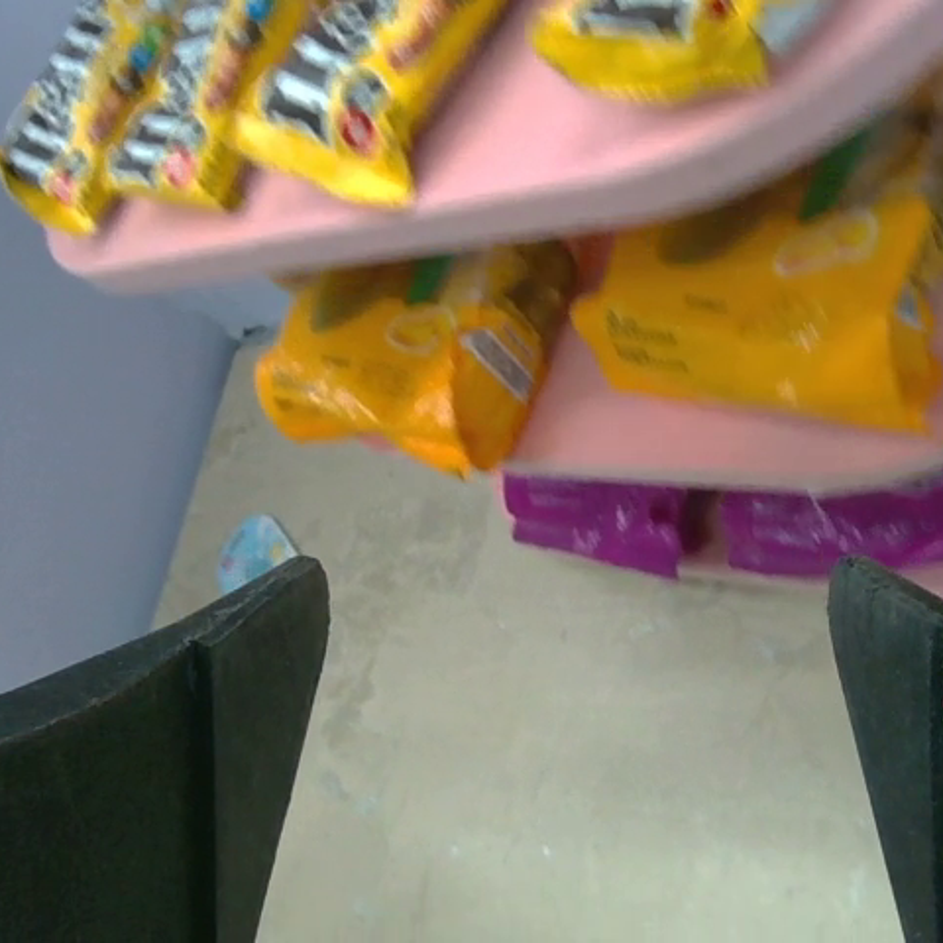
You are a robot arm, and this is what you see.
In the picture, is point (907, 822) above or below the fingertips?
below

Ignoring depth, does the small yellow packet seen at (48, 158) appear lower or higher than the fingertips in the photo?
higher

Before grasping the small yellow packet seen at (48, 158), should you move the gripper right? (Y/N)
N

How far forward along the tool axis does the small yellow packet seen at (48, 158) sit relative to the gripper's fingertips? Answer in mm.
217

